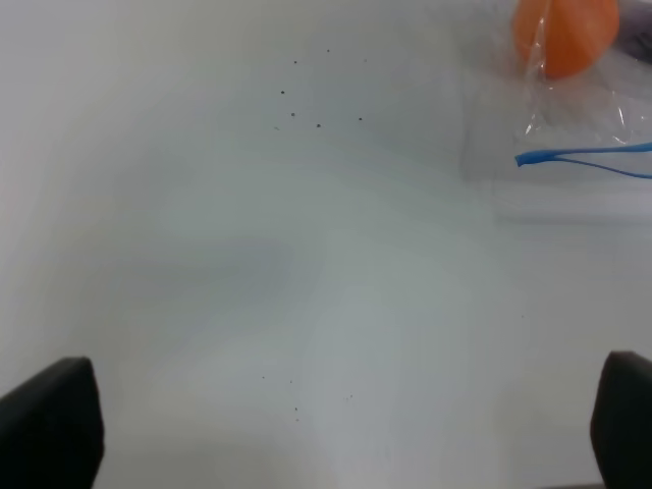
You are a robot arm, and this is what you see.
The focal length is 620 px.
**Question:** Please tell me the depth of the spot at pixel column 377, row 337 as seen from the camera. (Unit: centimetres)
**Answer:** roughly 39.8 centimetres

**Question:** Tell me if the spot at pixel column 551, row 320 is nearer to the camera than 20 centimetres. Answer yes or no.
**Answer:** no

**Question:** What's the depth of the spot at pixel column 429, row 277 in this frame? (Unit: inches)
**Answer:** roughly 16.6 inches

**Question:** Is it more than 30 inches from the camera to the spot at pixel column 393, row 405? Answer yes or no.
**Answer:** no

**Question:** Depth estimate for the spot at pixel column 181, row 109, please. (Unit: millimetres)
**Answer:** roughly 507 millimetres

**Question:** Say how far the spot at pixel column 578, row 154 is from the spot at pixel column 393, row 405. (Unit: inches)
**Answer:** roughly 9.8 inches

